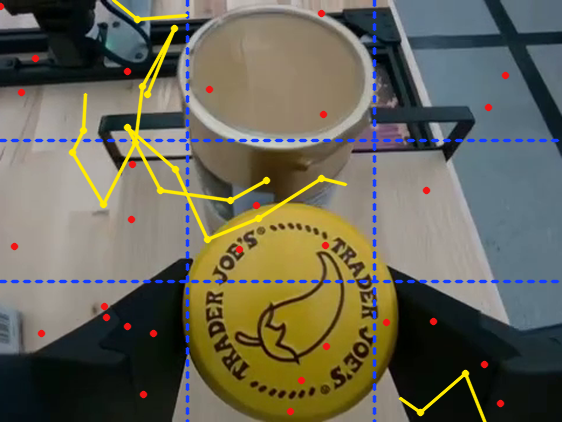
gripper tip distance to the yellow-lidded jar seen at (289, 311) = 1.1 inches
